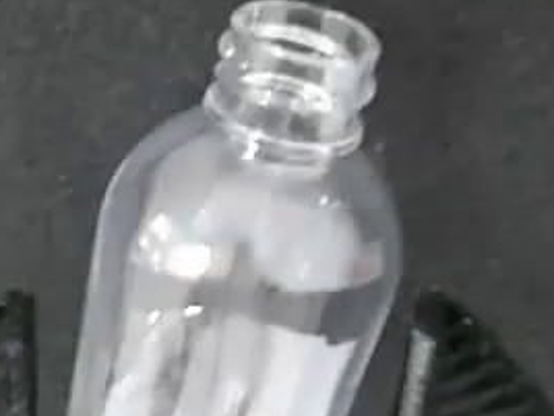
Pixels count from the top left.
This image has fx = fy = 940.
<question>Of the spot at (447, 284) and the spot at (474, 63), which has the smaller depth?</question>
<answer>the spot at (474, 63)</answer>
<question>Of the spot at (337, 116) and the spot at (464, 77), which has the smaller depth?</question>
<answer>the spot at (337, 116)</answer>
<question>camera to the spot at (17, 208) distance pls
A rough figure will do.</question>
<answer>around 16 cm</answer>
